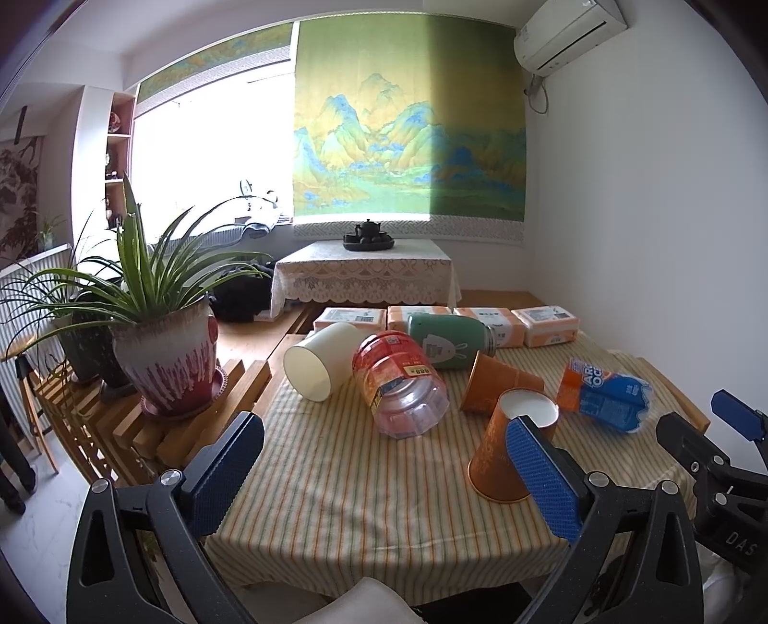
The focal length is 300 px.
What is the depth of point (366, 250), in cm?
129.8
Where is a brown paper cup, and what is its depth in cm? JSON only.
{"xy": [492, 473], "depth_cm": 21.5}
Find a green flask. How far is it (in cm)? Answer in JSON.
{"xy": [451, 341], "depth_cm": 38.4}
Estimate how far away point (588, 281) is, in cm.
118.5
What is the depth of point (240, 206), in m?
2.197
